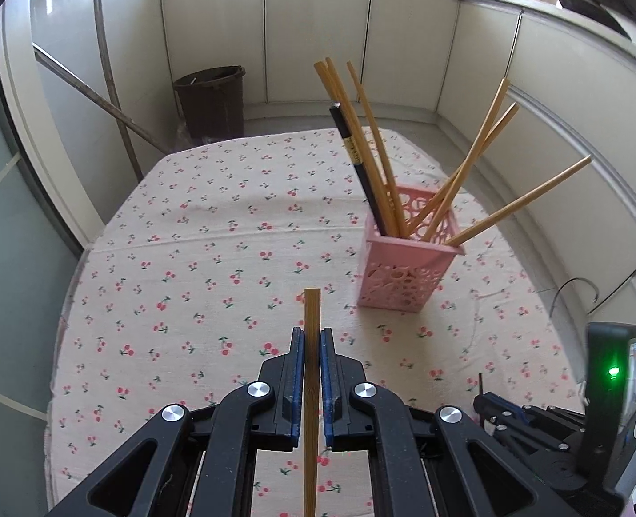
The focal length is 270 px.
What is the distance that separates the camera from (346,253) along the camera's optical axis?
0.313 meters

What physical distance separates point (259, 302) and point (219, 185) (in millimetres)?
204

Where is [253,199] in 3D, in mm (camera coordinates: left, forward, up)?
(85, 351, 79)

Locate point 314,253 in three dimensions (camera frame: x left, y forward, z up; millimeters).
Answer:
(4, 310, 6)

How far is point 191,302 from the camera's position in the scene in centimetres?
26.2

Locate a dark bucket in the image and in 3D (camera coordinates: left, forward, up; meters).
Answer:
(212, 102), at (0.339, 0.740, 0.511)

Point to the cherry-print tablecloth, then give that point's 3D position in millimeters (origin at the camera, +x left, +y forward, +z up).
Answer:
[207,264], at (124, 293, -6)

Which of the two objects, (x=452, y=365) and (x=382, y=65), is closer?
(x=452, y=365)

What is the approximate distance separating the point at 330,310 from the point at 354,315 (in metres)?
0.025

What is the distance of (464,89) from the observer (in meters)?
0.877

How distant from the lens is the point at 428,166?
0.432m

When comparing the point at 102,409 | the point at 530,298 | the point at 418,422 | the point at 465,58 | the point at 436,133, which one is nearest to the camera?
the point at 418,422

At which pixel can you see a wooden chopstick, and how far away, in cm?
(312, 402), 11.5 cm

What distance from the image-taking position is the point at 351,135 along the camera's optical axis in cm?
15.3

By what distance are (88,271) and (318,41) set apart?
1089mm

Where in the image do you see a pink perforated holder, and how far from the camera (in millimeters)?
[407, 264], 211 millimeters

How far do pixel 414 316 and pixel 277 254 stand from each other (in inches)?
6.46

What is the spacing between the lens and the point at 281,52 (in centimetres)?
85.9

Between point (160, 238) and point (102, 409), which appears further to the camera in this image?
point (160, 238)

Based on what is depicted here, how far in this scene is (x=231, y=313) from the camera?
25.8 centimetres

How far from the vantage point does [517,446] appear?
0.102m
